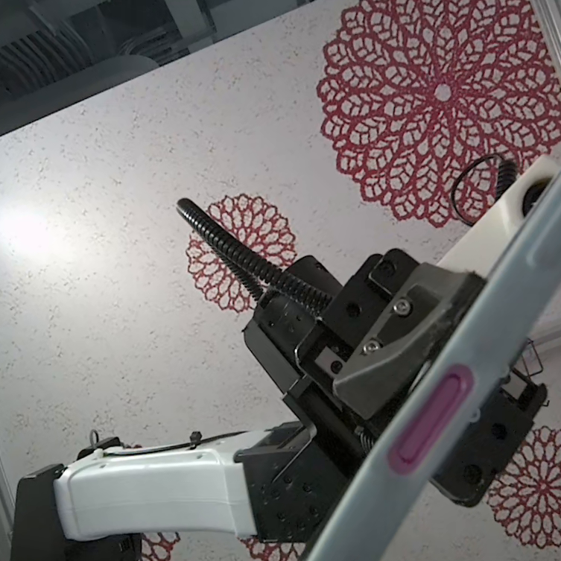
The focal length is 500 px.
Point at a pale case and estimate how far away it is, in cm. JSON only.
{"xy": [511, 319], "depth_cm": 8.5}
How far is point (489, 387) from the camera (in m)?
0.085
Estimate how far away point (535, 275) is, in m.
0.085
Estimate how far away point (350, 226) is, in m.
0.764
